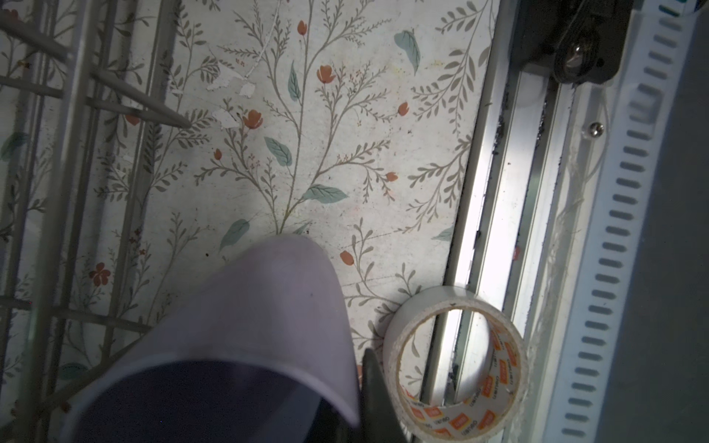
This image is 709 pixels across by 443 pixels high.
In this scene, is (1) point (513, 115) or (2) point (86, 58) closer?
(2) point (86, 58)

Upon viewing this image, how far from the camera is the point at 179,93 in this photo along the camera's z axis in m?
0.167

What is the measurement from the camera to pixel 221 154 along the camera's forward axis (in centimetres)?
17.0

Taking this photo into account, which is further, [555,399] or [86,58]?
[555,399]

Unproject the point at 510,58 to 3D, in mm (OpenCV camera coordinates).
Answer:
(110, -108, 175)

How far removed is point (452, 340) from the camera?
0.596 ft

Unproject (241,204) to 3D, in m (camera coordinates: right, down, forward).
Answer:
(-0.079, -0.011, 0.172)

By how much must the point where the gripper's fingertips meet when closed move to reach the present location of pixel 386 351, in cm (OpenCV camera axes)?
(2.2, 3.1, 7.3)

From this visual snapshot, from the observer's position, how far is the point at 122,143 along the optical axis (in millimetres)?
167

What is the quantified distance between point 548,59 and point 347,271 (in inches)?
7.56

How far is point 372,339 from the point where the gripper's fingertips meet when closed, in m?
0.091

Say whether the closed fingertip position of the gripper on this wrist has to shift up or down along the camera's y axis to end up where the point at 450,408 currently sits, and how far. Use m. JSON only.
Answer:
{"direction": "down", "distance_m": 0.076}

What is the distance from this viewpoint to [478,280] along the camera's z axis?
180 mm

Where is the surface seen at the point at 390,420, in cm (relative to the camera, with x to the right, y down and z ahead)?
(0.9, 4.7, 6.2)

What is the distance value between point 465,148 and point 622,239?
0.131 meters

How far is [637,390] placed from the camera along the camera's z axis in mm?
185

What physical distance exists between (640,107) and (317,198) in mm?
239

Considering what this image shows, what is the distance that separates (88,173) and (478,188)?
26.9cm

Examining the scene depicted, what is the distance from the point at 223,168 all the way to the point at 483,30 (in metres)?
0.200

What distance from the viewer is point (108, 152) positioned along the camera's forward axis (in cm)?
16.7

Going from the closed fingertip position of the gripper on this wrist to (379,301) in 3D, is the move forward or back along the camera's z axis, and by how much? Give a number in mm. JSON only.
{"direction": "forward", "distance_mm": 84}

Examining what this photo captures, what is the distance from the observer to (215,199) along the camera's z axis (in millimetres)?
171

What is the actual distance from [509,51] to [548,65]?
0.088 ft

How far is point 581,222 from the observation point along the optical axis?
0.179 m

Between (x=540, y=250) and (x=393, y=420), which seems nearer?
(x=393, y=420)
